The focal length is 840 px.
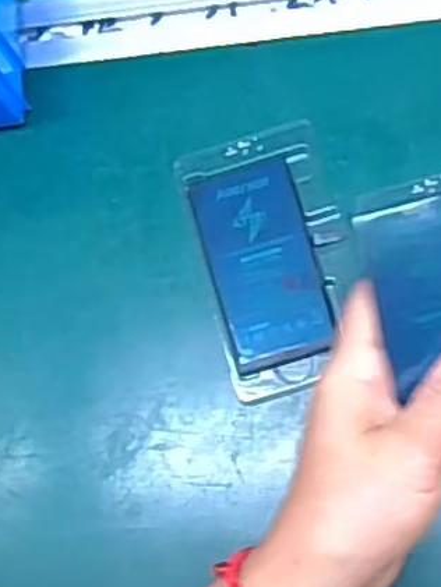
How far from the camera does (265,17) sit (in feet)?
1.513

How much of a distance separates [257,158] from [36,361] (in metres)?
0.150

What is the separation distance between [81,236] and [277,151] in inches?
4.33

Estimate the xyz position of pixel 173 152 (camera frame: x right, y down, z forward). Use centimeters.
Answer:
(-2.3, -7.1, 43.6)

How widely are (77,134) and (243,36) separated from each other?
10.3 centimetres

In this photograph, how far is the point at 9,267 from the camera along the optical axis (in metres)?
0.452

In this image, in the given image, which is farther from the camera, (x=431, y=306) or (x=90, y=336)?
(x=90, y=336)

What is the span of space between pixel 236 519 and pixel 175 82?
22.7 cm

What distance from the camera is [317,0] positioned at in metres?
0.456

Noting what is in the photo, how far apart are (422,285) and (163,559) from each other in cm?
18.4

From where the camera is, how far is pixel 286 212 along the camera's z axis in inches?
16.35

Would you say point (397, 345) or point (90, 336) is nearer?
point (397, 345)

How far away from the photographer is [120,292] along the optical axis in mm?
431

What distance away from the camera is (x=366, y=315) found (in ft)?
1.048

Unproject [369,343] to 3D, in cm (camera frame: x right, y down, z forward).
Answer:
(5.7, 1.9, 31.6)

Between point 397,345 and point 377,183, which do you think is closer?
point 397,345

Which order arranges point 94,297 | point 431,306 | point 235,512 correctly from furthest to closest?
point 94,297
point 235,512
point 431,306

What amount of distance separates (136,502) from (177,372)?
0.214 feet

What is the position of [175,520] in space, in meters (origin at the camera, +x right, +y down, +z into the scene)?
(-0.022, 0.109, 0.398)

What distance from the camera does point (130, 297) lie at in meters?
0.429

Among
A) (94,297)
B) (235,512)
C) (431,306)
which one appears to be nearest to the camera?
(431,306)

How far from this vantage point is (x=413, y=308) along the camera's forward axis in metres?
0.316

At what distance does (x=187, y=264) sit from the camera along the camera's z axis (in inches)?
16.54
